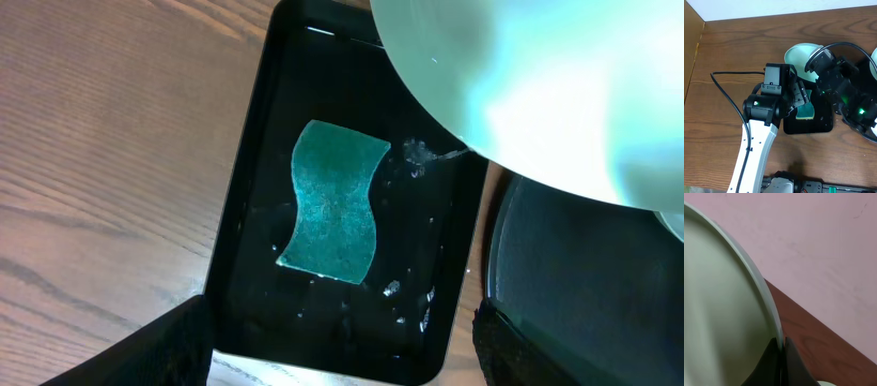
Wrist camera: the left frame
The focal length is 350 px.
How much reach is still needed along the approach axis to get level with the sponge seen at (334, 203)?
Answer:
About 185 millimeters
